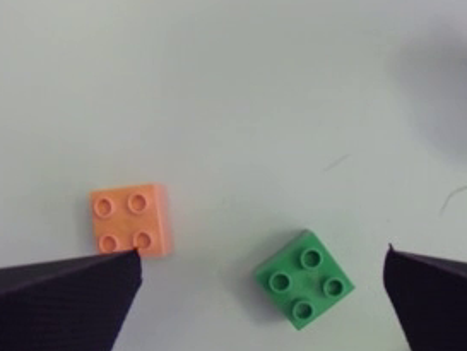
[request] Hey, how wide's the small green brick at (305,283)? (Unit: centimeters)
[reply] Around 3.0 centimeters
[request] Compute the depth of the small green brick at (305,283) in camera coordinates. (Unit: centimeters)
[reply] Around 15.6 centimeters
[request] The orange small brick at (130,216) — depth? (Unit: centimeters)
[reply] Around 15.7 centimeters
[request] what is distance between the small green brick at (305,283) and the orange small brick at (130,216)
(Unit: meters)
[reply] Around 0.079 meters
